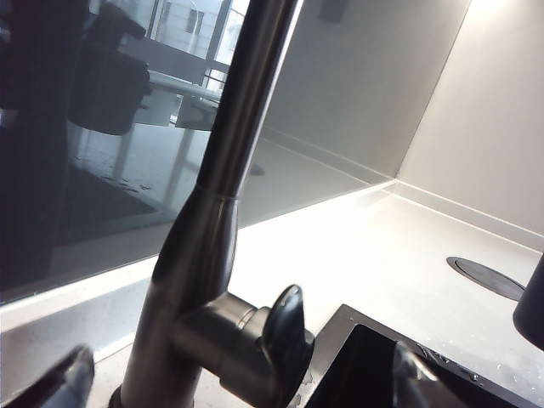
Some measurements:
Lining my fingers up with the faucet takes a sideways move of 3.3 cm left.
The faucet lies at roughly 19.3 cm from the camera.
